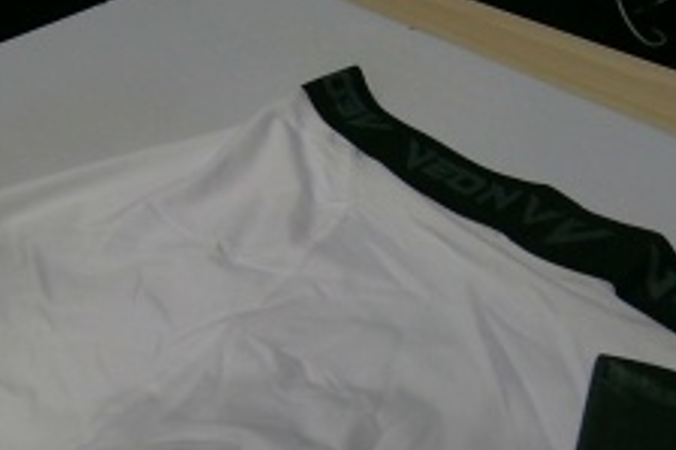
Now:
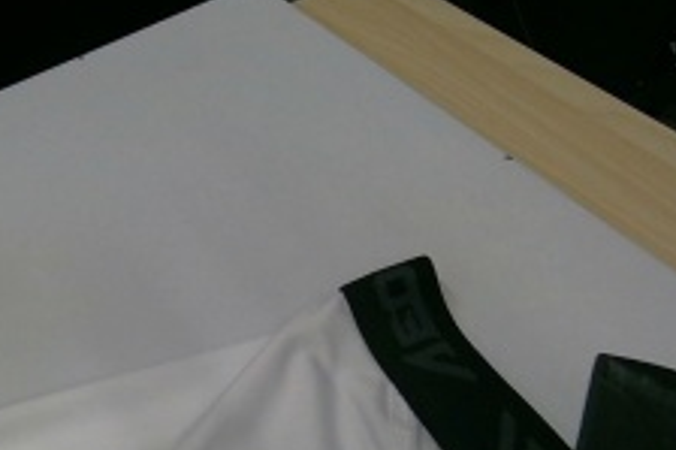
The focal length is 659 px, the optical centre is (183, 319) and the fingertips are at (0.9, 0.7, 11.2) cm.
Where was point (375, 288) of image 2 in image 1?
[324, 85]
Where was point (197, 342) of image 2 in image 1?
[196, 128]
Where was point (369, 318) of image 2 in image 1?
[321, 102]
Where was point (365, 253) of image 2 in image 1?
[316, 67]
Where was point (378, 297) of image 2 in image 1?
[326, 90]
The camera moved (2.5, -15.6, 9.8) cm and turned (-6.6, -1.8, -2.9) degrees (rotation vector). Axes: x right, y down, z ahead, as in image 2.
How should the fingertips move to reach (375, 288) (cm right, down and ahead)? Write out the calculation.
Match in image 1: (324, 85)
Lens distortion: small
With the camera's turn undone = (324, 85) rotated by (6.6, 1.8, 2.9) degrees = (368, 2)
Shift in y = 2 - 288 = -286 px
Pixels from centre = 2 - 319 = -317 px
Depth = (focal length · move down - pixels from centre · move ahead) / shift = (659 · (-15.6) - (-317) · 9.8) / (-286) = (-10280.4 - (-3106.6)) / (-286) = -7173.8 / (-286) = 25.1 cm
Right of the camera = (x - centre x) · depth / focal length = (375 - 183) · 25.1 / 659 = 7.3 cm
Down from the camera = (y - centre y) · depth / focal length = (288 - 319) · 25.1 / 659 = -1.2 cm
From the fingertips = (right, down, depth) - fingertips = (7.3, -1.2, 25.1) - (0.9, 0.7, 11.2) = (6.4, -1.9, 13.9) cm
Would closing now pinch that exact spot? no
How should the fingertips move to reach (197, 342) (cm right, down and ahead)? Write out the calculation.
Match in image 1: (196, 128)
Lens distortion: small
With the camera's turn undone = (196, 128) rotated by (6.6, 1.8, 2.9) degrees = (230, 44)
Shift in y = 44 - 342 = -298 px
Pixels from centre = 44 - 319 = -275 px
Depth = (focal length · move down - pixels from centre · move ahead) / shift = (659 · (-15.6) - (-275) · 9.8) / (-298) = (-10280.4 - (-2695)) / (-298) = -7585.4 / (-298) = 25.5 cm
Right of the camera = (x - centre x) · depth / focal length = (197 - 183) · 25.5 / 659 = 0.5 cm
Down from the camera = (y - centre y) · depth / focal length = (342 - 319) · 25.5 / 659 = 0.9 cm
From the fingertips = (right, down, depth) - fingertips = (0.5, 0.9, 25.5) - (0.9, 0.7, 11.2) = (-0.4, 0.2, 14.3) cm
Would closing now pinch that exact spot? no
